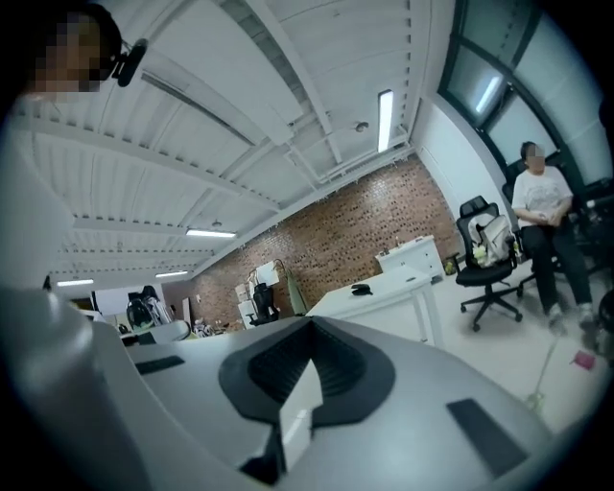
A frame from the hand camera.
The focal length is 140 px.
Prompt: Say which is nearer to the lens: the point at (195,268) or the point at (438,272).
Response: the point at (438,272)

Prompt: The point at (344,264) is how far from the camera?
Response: 3.0m

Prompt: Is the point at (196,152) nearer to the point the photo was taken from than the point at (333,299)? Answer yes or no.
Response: no

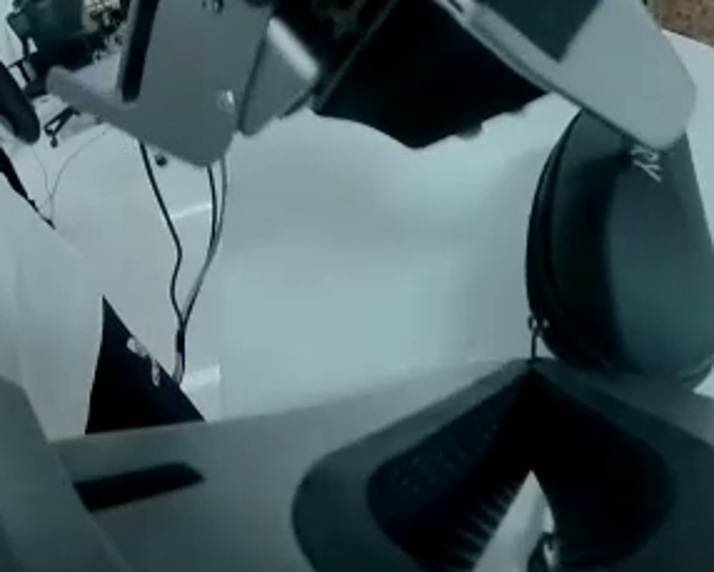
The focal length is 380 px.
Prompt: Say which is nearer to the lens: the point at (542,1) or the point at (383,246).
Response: the point at (542,1)

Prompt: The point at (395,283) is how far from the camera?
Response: 0.2m

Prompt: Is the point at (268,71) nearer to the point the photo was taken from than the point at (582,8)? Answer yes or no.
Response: no

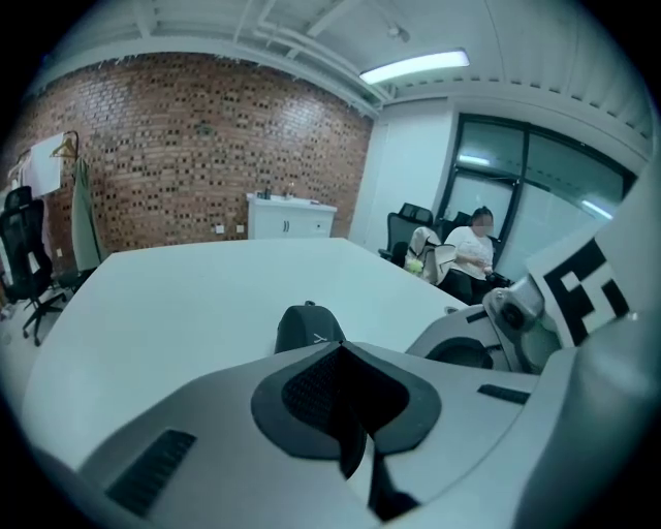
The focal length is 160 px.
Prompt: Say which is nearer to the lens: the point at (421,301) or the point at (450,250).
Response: the point at (421,301)

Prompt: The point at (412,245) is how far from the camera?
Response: 1.2m

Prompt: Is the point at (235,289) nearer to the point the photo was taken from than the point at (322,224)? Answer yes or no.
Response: yes

